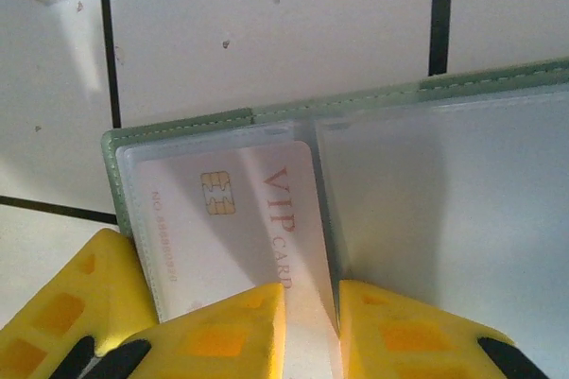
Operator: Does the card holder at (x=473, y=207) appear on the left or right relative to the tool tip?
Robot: right
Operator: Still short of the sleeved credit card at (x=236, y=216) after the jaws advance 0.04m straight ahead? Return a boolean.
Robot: false
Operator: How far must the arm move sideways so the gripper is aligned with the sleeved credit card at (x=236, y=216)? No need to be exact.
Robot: 0.02m to the left
